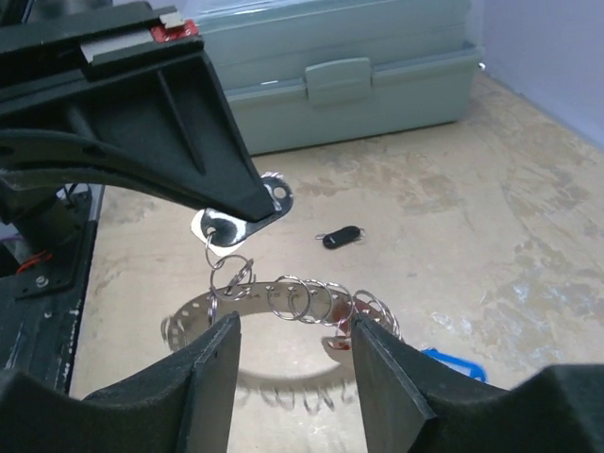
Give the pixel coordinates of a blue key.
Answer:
[451, 363]

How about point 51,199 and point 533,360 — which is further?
point 51,199

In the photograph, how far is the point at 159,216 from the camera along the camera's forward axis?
22.84 inches

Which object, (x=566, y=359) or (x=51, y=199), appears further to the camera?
(x=51, y=199)

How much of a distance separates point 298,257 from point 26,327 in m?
0.318

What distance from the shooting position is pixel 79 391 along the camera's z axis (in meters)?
0.395

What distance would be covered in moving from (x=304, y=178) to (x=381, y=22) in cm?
23.2

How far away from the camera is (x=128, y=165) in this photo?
0.567 ft

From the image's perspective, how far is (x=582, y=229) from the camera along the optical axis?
46.2cm

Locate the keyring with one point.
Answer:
(231,277)

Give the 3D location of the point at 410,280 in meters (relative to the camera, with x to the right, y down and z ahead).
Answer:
(0.116, 0.059, 0.441)

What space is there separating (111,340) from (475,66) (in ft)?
1.936

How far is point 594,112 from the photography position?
0.600 meters

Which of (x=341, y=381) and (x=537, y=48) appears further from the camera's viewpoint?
(x=537, y=48)

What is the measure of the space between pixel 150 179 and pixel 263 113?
43.8 cm

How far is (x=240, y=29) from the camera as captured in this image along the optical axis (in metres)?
0.529

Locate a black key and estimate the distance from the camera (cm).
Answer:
(341, 237), 49.8 cm

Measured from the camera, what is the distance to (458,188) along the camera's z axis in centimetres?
54.1

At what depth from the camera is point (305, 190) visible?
0.581 m

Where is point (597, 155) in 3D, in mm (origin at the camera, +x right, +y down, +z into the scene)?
(403, -97, 555)
